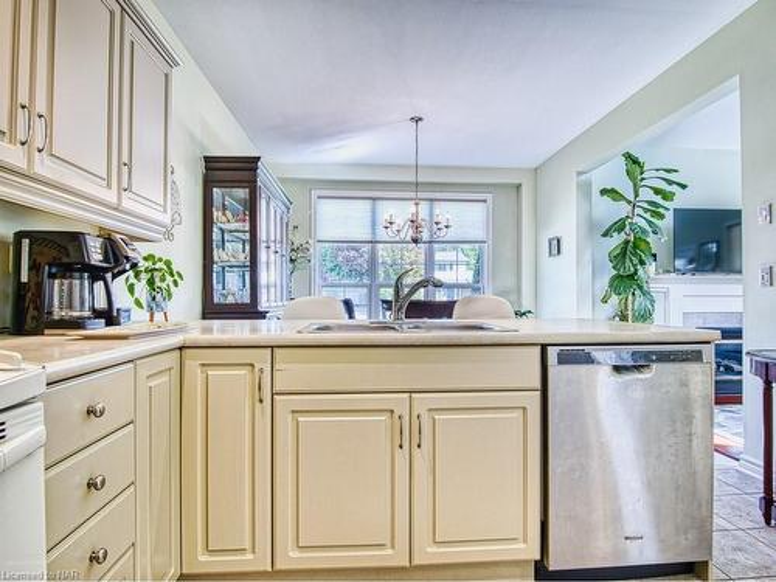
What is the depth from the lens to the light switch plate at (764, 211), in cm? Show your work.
Edges: (766, 201), (765, 224)
Physical size across the view ≈ 13.0 cm
Apparent size = √((766 − 765)² + (224 − 201)²) = 23 px
Focal length ≈ 480 px
Depth = focal length × physical size ÷ apparent size = 480 × 13.0 ÷ 23 = 271.3 cm
